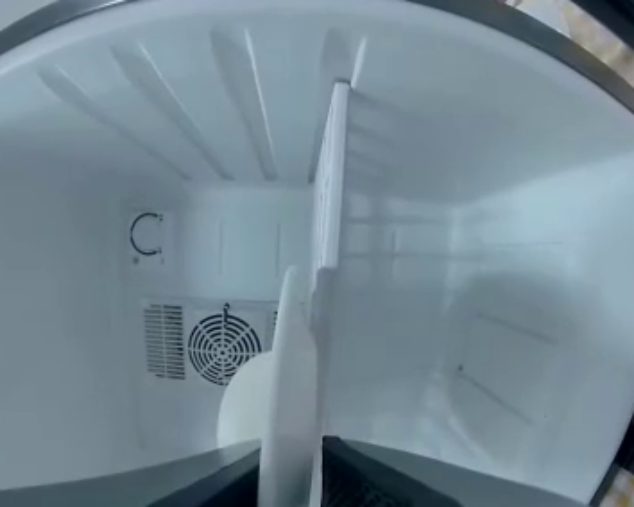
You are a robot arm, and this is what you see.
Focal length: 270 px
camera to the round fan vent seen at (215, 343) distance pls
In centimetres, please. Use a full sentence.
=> The camera sees the round fan vent seen at (215, 343) at a depth of 25.9cm.
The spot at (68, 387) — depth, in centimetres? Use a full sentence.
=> The distance between the lens and the spot at (68, 387) is 17.1cm.
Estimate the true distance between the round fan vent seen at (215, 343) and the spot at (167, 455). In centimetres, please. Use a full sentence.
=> The vector from the round fan vent seen at (215, 343) to the spot at (167, 455) has a length of 18.2cm.
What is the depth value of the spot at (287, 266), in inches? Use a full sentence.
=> The depth of the spot at (287, 266) is 10.7in.
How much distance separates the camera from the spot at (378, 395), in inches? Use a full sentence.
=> The distance from the camera to the spot at (378, 395) is 10.9in.
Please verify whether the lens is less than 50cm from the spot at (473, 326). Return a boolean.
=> True
